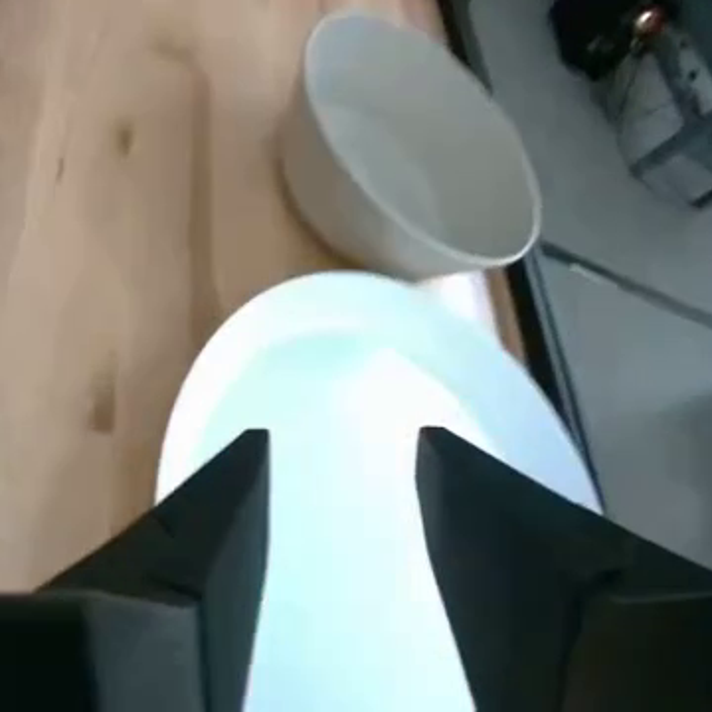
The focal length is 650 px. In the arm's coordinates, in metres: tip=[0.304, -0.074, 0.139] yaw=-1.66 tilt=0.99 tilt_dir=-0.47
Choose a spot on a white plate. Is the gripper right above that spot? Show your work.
White plate: at (358, 436)
Going straight down, the gripper lands at: (104, 607)
Error right in the picture ≈ 0.115 m
Error up in the picture ≈ 0.094 m
Picture right, in the arm's axes = (cos(yaw), sin(yaw)) = (cos(-1.66), sin(-1.66)) = (-0.089, -0.996)
Picture up, in the arm's axes = (-sin(yaw), cos(yaw)) = (0.996, -0.089)
Move = error right × picture right + error up × picture up = 0.115 × (-0.089, -0.996) + 0.094 × (0.996, -0.089) = (0.083, -0.123) m
New position = tip + move = (0.304, -0.074) + (0.083, -0.123) = (0.387, -0.197) m
Length of the move = √(0.083² + (-0.123)²) = 0.148 m
Lined up (within 0.02 m)? 0.148 ≥ 0.02, so no
